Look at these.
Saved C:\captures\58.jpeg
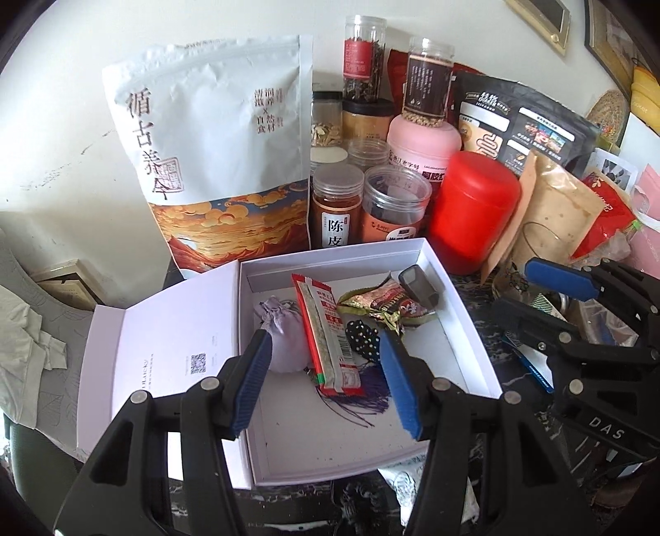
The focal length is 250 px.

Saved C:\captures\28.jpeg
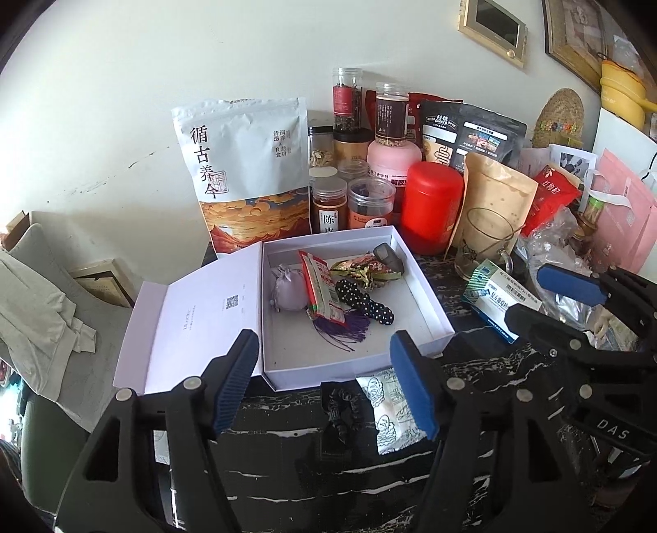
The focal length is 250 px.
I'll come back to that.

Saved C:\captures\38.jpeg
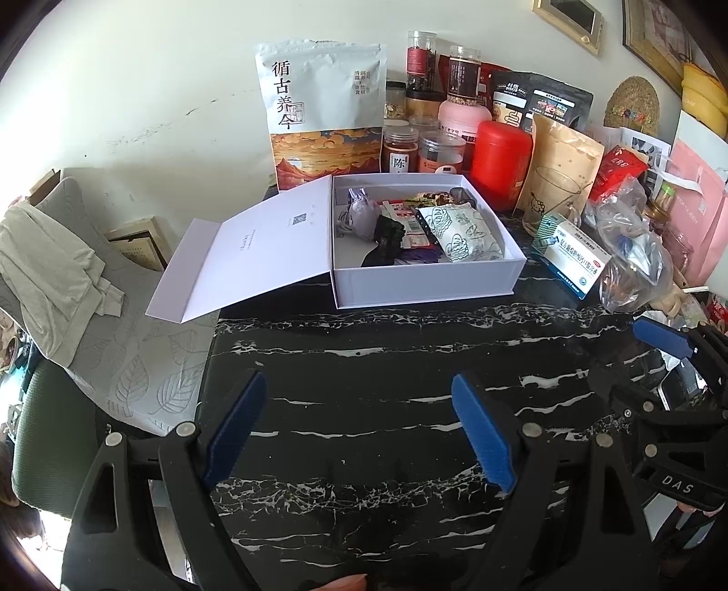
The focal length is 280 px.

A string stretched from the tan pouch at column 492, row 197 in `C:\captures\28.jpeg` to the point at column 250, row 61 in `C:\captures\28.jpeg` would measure 0.534 meters.
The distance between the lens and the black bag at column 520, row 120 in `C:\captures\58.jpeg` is 0.227 meters.
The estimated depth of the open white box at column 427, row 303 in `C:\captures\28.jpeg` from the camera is 0.336 meters.
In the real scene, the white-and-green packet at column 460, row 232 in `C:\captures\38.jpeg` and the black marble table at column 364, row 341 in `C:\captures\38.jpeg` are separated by 0.172 meters, point to point.
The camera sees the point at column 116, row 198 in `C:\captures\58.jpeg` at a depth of 0.389 meters.
